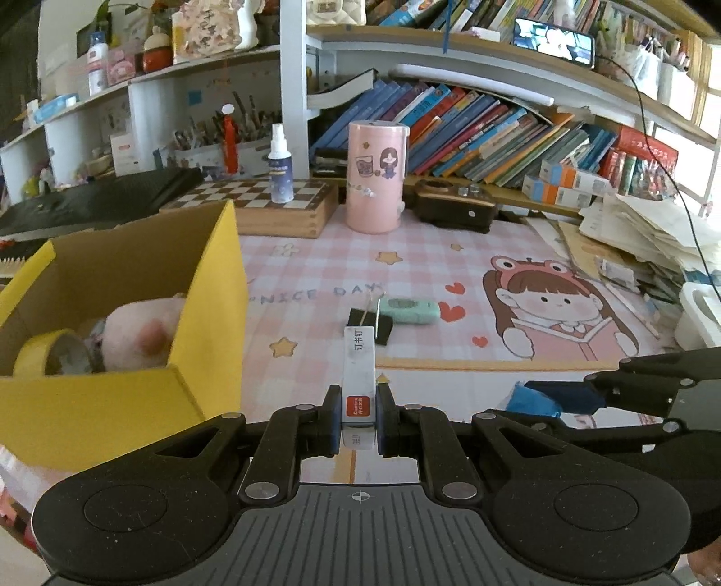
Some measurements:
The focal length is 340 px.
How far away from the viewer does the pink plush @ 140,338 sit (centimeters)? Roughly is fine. About 20 cm
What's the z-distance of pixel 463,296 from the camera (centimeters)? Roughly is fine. About 38 cm
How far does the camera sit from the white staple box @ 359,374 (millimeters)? About 141 mm
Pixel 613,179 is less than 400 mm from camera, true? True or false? False
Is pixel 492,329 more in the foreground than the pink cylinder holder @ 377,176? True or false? True
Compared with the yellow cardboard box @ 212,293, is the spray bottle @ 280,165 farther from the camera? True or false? True
